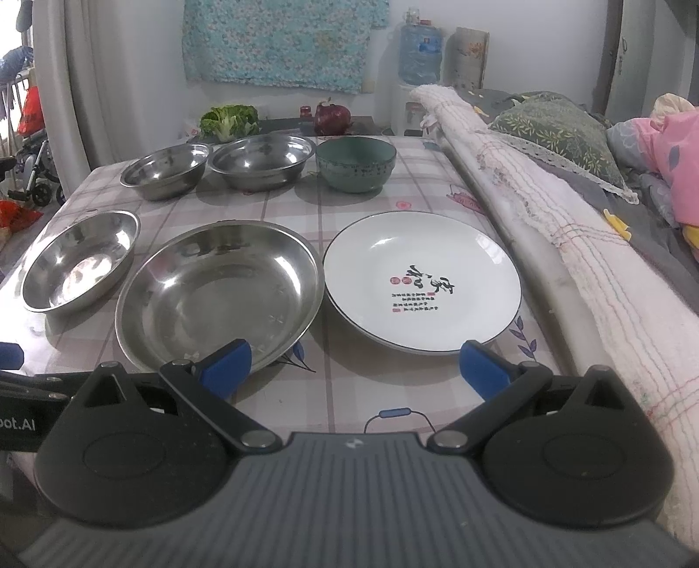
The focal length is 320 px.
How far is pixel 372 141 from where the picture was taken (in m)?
0.475

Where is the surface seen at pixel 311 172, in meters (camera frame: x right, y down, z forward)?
(-0.067, -0.149, 0.507)

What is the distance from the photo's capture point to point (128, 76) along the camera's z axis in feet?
4.112

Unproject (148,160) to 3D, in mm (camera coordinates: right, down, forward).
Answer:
(-366, -187, 477)

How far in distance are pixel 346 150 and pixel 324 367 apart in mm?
342

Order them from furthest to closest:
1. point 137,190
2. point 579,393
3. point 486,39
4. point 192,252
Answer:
point 486,39 → point 137,190 → point 192,252 → point 579,393

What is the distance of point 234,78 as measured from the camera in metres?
1.817

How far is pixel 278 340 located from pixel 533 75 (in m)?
2.503

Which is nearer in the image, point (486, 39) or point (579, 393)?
point (579, 393)

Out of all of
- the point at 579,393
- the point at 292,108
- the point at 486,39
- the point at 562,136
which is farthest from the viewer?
the point at 292,108

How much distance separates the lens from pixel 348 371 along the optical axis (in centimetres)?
24.5

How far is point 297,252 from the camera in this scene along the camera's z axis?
1.010 ft

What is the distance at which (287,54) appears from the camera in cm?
177.6

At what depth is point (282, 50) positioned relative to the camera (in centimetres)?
175.4

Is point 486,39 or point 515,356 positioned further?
point 486,39

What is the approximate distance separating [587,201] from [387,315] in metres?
0.370

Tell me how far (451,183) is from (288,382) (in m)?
0.405

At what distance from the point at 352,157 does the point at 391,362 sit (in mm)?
335

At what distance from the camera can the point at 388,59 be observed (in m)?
1.835

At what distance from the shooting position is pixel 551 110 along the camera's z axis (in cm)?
55.9

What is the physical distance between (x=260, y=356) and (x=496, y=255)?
0.240 metres

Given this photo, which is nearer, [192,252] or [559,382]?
[559,382]

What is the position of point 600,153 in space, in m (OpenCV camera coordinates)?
(0.466, -0.212, 0.461)
